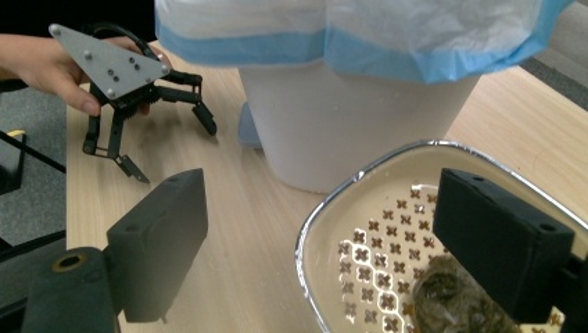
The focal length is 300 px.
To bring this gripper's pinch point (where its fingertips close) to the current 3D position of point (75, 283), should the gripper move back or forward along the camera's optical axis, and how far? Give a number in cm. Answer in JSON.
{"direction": "back", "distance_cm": 5.7}

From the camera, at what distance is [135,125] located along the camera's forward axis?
0.401m

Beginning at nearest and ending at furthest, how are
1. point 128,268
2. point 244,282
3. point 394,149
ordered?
1. point 128,268
2. point 394,149
3. point 244,282

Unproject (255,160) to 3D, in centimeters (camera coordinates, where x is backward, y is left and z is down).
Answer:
(-35.5, 4.4, -0.7)

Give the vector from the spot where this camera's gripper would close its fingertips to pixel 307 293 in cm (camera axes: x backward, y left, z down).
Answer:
(-3.5, 0.2, 5.6)

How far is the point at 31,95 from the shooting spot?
1.518 m

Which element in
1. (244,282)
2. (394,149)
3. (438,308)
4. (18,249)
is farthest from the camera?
(18,249)

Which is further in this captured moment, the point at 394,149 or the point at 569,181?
the point at 569,181

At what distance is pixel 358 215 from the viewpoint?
195 millimetres

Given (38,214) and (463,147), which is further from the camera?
(38,214)

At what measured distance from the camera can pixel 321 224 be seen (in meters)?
0.180

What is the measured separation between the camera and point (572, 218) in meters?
0.162

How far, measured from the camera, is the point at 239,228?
1.013 feet

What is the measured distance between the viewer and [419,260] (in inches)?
7.08

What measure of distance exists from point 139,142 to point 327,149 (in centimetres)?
26.1

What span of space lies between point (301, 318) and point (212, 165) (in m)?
0.192

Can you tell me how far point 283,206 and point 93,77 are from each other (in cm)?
21.4

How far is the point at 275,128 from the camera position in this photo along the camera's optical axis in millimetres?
251

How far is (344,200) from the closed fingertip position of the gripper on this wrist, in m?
0.080

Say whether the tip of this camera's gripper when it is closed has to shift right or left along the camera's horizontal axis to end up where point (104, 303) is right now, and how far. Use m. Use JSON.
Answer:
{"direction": "left", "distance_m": 0.041}

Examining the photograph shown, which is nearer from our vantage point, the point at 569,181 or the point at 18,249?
the point at 569,181

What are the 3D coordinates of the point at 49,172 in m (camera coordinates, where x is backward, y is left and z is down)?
(-1.234, 1.008, 0.028)

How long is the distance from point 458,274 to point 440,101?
0.112 metres

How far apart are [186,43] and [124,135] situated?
10.82 inches

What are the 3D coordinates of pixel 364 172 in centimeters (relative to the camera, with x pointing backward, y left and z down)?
(-18.7, -4.4, 0.4)

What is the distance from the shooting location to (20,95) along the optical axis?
60.05 inches

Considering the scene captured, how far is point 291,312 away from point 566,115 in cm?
39.7
